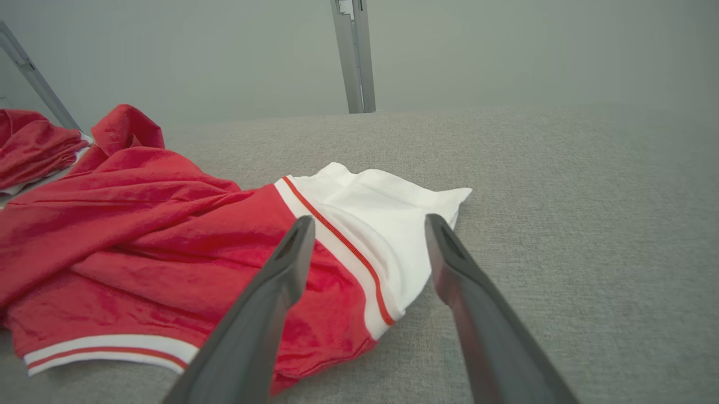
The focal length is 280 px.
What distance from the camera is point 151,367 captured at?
15.6 cm

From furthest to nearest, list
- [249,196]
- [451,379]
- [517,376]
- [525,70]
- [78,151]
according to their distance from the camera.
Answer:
[525,70] → [78,151] → [249,196] → [451,379] → [517,376]

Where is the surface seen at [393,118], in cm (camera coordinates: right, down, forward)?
(4.5, -10.7, 35.8)

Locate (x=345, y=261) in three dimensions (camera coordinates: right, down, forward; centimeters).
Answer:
(-0.8, 3.5, 16.2)

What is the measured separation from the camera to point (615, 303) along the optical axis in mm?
149

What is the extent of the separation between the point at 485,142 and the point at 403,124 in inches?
3.88

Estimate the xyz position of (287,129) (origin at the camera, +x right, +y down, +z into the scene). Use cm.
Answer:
(-9.4, -9.5, 36.7)

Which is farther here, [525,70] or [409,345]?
[525,70]

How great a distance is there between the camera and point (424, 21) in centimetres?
53.9

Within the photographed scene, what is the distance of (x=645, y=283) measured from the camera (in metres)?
0.155

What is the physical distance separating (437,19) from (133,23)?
0.689 meters

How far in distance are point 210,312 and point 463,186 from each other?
0.673 ft

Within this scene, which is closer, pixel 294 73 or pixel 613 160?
pixel 613 160

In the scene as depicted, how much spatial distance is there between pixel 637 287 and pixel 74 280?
35.1 cm

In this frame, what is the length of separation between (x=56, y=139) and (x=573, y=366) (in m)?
0.609

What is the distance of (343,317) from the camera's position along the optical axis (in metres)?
0.144

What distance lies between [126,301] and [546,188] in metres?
0.314

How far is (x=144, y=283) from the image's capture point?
0.549 feet

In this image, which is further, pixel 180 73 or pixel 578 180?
pixel 180 73

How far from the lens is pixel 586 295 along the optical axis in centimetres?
15.4

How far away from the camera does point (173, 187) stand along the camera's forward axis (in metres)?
0.196

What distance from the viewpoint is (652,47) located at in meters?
0.486

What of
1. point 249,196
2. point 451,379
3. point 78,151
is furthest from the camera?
point 78,151
